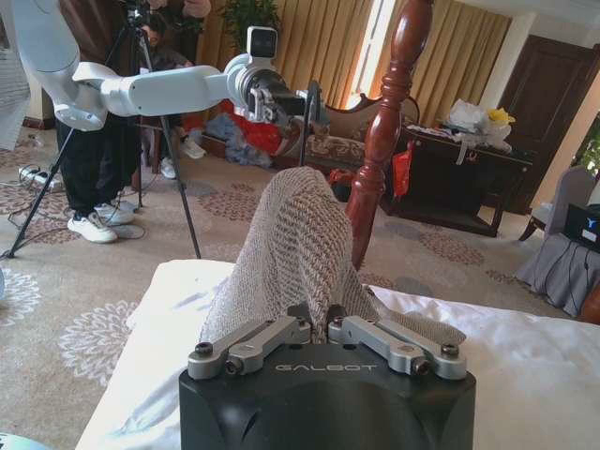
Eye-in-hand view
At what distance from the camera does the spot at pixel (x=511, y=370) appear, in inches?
Approximately 28.0 in.
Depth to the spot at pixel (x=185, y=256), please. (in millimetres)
1999 mm or so.
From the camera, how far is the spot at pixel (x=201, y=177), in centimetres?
330.2 cm.
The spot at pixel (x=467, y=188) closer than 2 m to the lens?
No
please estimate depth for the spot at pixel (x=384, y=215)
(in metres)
Looks like 3.494 m.
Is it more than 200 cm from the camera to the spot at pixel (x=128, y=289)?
No
